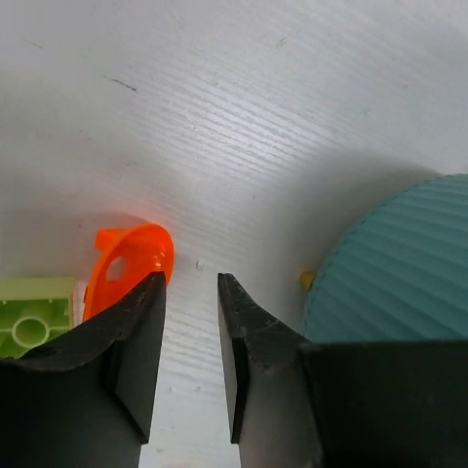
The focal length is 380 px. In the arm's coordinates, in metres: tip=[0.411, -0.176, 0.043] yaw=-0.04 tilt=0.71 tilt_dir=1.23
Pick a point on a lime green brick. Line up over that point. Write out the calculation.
Lime green brick: pixel (30, 312)
Going straight down, the gripper lands at: (177, 264)
Offset right in the picture ≈ -0.060 m
Offset up in the picture ≈ -0.009 m
Picture right, in the arm's axes = (cos(yaw), sin(yaw)) = (cos(-0.04), sin(-0.04)) = (0.999, -0.040)
Picture up, in the arm's axes = (-sin(yaw), cos(yaw)) = (0.040, 0.999)
Move = offset right × picture right + offset up × picture up = -0.060 × (0.999, -0.040) + (-0.009) × (0.040, 0.999) = (-0.060, -0.007) m
New position = tip + move = (0.411, -0.176) + (-0.060, -0.007) = (0.351, -0.183) m
Length of the move = √((-0.060)² + (-0.007)²) = 0.060 m
Lined up before the move (within 0.02 m)? 0.060 ≥ 0.02, so no
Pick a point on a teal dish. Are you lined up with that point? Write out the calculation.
Teal dish: pixel (425, 264)
Going straight down, the gripper lands at: (177, 264)
Offset right in the picture ≈ 0.067 m
Offset up in the picture ≈ 0.014 m
Picture right, in the arm's axes = (cos(yaw), sin(yaw)) = (cos(-0.04), sin(-0.04)) = (0.999, -0.040)
Picture up, in the arm's axes = (-sin(yaw), cos(yaw)) = (0.040, 0.999)
Move = offset right × picture right + offset up × picture up = 0.067 × (0.999, -0.040) + 0.014 × (0.040, 0.999) = (0.067, 0.011) m
New position = tip + move = (0.411, -0.176) + (0.067, 0.011) = (0.478, -0.165) m
Length of the move = √(0.067² + 0.011²) = 0.068 m
Lined up (within 0.02 m)? 0.068 ≥ 0.02, so no
